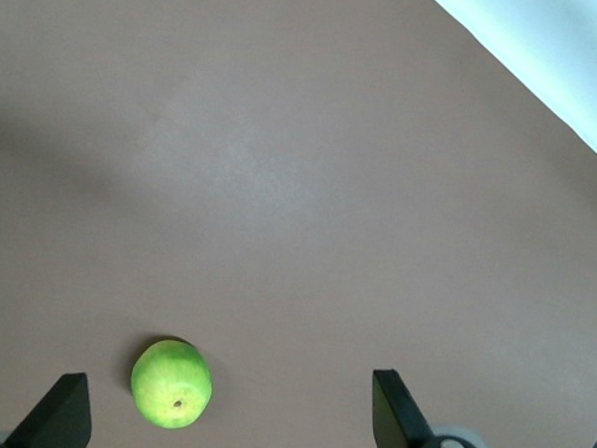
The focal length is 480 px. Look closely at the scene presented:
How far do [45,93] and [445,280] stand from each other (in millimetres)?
479

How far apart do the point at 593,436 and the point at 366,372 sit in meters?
0.38

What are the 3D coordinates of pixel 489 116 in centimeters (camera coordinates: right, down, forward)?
(22.0, -12.5, 56.7)

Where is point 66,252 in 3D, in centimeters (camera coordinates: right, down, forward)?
(-22.4, 2.7, 45.0)

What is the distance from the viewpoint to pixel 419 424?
12.0 cm

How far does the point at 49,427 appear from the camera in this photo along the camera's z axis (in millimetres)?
118

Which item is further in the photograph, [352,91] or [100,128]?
[352,91]

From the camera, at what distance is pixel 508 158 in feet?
1.92

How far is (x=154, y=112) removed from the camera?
45.2 centimetres

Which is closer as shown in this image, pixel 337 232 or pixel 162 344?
pixel 162 344

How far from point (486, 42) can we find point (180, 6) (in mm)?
342

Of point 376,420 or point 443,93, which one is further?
point 443,93

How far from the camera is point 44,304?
45.3 cm

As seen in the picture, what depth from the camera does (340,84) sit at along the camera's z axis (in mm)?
504

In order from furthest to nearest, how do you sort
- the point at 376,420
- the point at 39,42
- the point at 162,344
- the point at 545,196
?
the point at 545,196
the point at 162,344
the point at 39,42
the point at 376,420

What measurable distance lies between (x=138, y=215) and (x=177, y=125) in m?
0.10

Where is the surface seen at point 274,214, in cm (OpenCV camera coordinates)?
(-2.6, -1.0, 50.9)

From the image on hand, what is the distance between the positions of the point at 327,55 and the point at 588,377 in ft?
1.86

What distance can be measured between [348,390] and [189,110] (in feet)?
1.21

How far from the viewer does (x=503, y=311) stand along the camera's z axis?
628 millimetres

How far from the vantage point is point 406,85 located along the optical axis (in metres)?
0.53

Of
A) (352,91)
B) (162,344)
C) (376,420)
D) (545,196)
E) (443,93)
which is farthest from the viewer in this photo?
(545,196)

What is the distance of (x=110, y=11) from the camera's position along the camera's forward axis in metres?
0.42
